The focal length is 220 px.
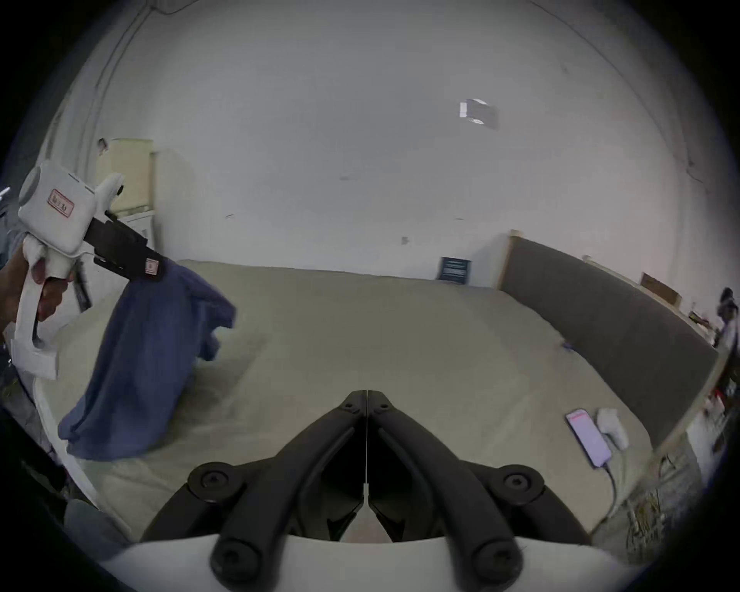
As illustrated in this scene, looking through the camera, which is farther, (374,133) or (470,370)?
(374,133)

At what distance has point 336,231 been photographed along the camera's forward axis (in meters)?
1.072

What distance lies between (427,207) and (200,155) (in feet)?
4.389

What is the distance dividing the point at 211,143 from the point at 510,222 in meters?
1.776

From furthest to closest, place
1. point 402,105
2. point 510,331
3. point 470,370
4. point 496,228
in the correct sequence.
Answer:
point 496,228 > point 402,105 > point 510,331 > point 470,370

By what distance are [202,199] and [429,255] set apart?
53.11 inches

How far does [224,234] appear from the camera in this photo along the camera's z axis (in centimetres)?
103.5

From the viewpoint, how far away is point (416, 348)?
0.571 m

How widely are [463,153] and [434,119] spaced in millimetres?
240

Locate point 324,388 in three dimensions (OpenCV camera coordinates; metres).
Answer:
(-0.092, 0.186, 0.414)

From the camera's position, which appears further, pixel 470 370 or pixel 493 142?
pixel 493 142

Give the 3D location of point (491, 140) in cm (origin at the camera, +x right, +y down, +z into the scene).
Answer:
(66.6, -85.7, 88.3)

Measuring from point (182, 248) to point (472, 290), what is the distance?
1.752 metres

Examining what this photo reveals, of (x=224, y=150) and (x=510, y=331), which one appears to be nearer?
(x=510, y=331)

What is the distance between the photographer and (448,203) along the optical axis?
1.033 m

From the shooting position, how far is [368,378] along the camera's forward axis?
1.496ft

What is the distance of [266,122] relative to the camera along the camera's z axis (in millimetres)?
812

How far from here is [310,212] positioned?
1027 millimetres

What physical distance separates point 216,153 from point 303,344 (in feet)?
3.882

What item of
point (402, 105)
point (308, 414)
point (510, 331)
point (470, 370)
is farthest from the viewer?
point (402, 105)

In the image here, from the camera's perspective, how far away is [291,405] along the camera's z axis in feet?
1.184

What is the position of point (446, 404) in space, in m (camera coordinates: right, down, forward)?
(0.156, 0.221, 0.397)

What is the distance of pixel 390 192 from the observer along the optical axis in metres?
1.007
